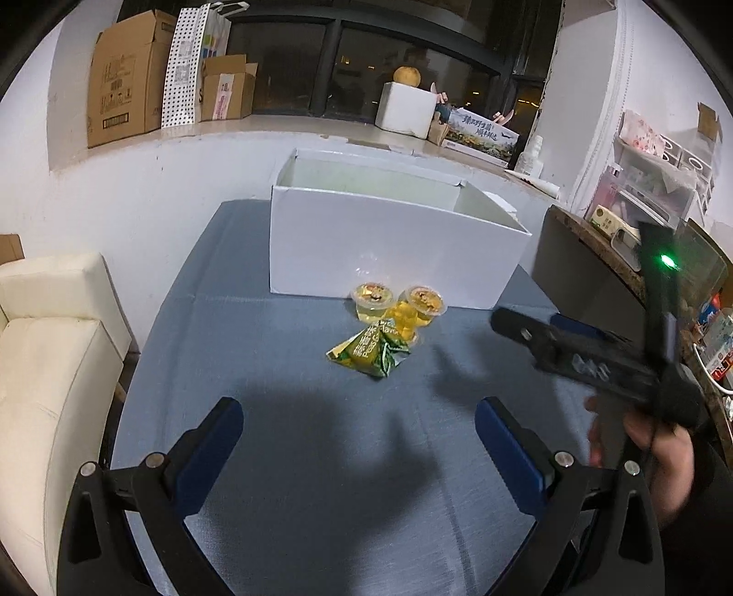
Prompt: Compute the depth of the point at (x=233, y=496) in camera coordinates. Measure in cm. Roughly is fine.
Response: Maybe 15cm.

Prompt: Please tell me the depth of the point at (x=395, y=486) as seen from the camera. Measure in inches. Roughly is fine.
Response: Around 7in.

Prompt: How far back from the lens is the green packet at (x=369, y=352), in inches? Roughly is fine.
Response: Roughly 9in from the viewpoint.

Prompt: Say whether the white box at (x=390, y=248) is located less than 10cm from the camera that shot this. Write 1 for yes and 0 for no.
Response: 0

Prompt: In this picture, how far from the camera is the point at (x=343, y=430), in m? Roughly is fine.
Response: Its depth is about 0.20m.

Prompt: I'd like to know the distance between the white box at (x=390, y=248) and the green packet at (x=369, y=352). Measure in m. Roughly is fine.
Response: Roughly 0.11m.

